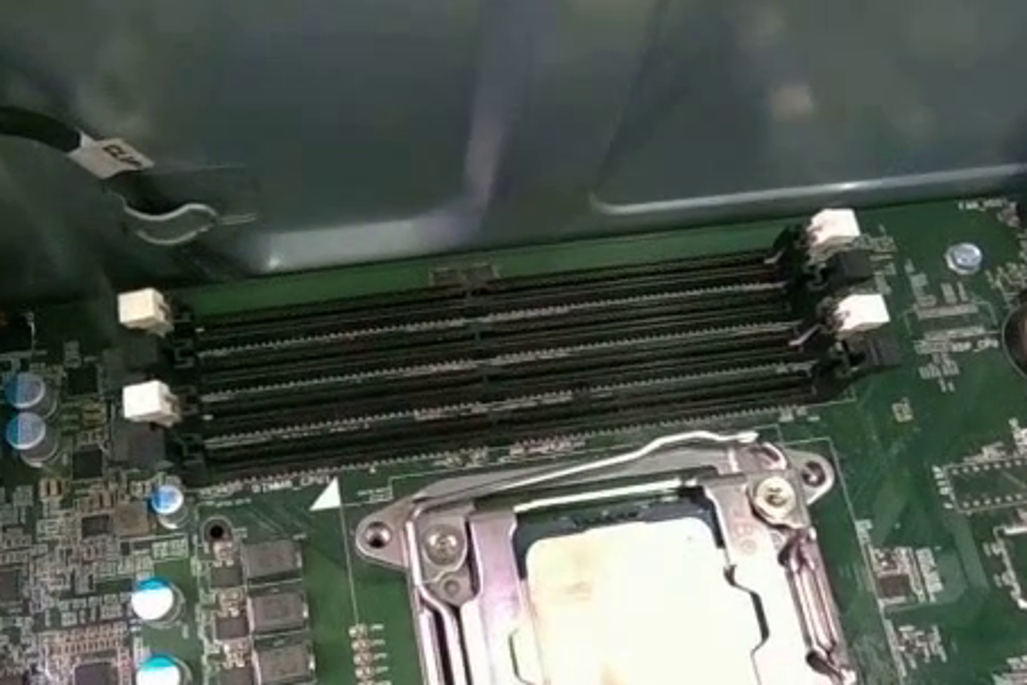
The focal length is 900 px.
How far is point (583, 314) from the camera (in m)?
0.20
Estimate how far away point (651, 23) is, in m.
0.15
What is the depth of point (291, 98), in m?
0.16
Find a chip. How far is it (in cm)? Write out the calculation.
Pixel: (270, 559)
Edge pixels: (241, 560), (300, 560)
Apparent span = 300 - 241 = 59 px
Actual span: about 1.1 cm
Depth = focal length * actual span / apparent span = 900 * 1.1 / 59 = 16.8 cm
